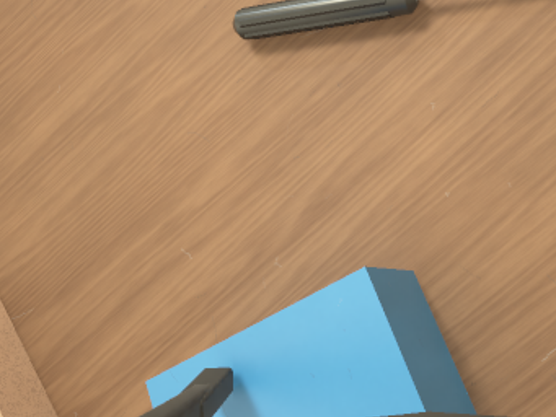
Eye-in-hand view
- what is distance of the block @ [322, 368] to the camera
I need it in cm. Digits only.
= 16.3
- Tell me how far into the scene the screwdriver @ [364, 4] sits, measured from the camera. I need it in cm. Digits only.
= 20.4
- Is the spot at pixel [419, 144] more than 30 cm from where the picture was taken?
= No.
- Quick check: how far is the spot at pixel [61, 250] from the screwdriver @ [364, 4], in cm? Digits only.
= 16.1
